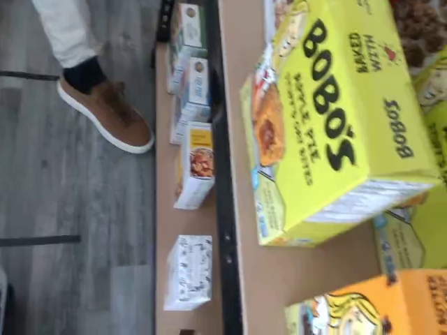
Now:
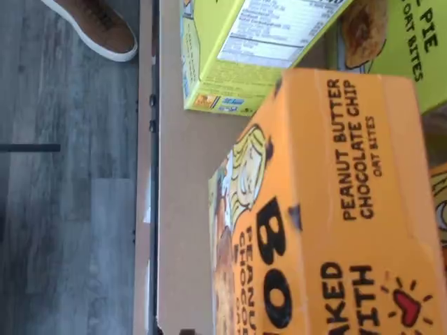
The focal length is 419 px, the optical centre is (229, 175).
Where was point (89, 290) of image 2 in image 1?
out of view
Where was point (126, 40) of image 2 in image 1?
[144, 134]
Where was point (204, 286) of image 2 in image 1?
out of view
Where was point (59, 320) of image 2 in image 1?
out of view
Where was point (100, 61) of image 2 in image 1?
[118, 153]
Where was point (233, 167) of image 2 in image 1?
[330, 316]
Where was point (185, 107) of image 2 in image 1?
[260, 244]
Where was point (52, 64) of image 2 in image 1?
[74, 158]
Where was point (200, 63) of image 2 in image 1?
[285, 219]
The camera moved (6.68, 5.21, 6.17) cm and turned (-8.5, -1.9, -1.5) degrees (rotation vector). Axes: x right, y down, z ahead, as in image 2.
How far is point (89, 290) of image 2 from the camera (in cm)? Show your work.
Same point in image 1: out of view, so can't triangulate
Depth by eye ≈ 91.0 cm
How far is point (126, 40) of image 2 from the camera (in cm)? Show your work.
Same point in image 1: (144, 134)
Lens distortion: small
Corrected for the turn = (144, 134) rotated by (8.5, 1.9, 1.5) degrees = (158, 68)
Disparity in x = 158 - 126 = 32 px
Pixels from centre = 158 - 229 = -71 px
Depth = (focal length * move right - pixels from centre * move ahead) / disparity = (419 * 6.68 - (-71) * 6.17) / 32 = (2798.92 - (-438.07)) / 32 = 3236.99 / 32 = 101.2 cm
